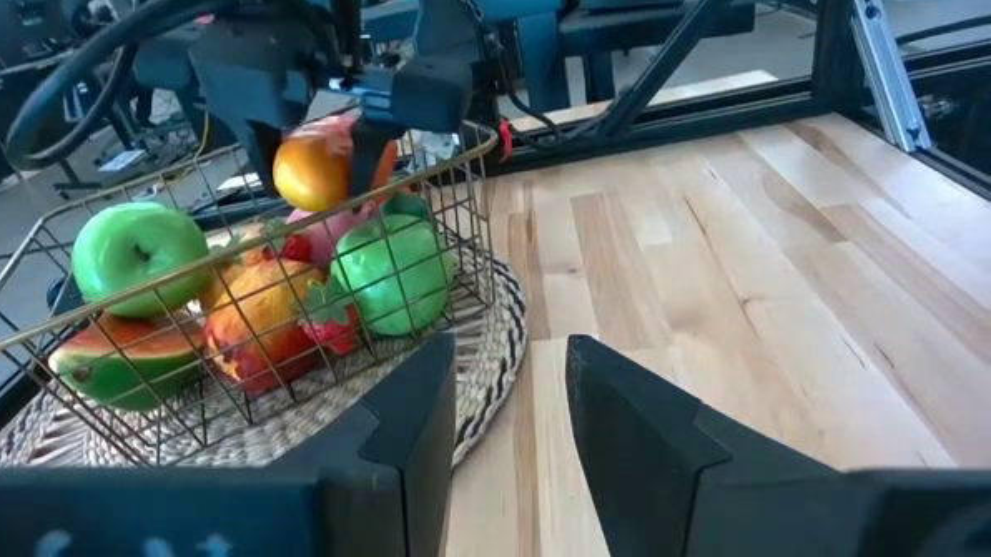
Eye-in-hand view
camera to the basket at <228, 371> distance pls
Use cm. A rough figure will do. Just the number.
33
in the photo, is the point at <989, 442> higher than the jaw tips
no
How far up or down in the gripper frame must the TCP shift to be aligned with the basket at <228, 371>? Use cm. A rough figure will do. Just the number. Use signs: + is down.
12
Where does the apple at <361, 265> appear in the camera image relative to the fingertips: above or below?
above
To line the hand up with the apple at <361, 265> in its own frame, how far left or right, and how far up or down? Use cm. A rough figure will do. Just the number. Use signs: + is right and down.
[-8, 6]
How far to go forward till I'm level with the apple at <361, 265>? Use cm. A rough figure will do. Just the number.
22
